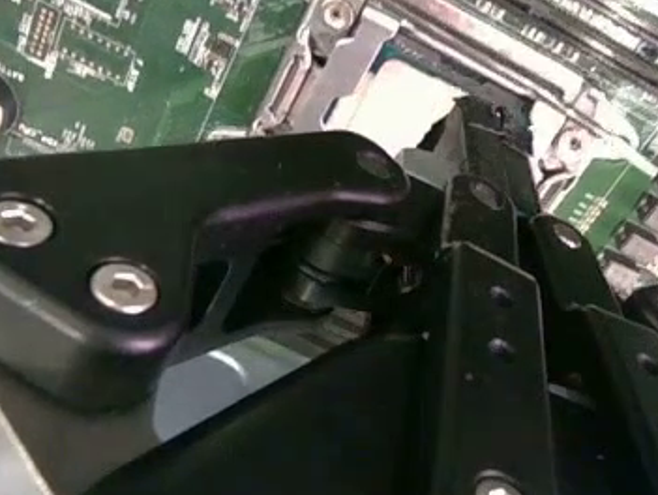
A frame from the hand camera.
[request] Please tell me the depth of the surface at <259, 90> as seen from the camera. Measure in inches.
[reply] 7.9 inches
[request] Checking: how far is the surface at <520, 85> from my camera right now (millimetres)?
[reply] 183 millimetres
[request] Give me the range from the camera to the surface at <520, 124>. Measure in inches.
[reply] 5.9 inches
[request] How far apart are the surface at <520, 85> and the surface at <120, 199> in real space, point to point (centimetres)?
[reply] 12.8 centimetres
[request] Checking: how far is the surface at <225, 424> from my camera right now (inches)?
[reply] 2.8 inches
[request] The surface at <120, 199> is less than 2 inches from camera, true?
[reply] no
